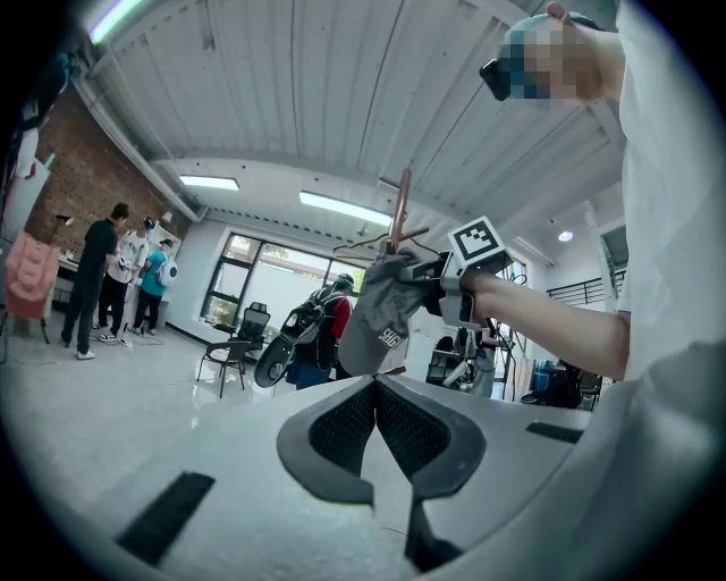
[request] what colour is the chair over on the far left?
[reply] it's a pinkish coral colour.
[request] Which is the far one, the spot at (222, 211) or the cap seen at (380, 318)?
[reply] the spot at (222, 211)
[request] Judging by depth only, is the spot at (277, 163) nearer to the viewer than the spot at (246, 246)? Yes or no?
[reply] yes
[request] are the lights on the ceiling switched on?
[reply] yes, they're lit up.
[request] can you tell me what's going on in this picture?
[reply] it's a fisheye view of a bright room where someone in a white top is holding up a grey cap near a wooden stand, with black gripper jaws in front and several people in the background.
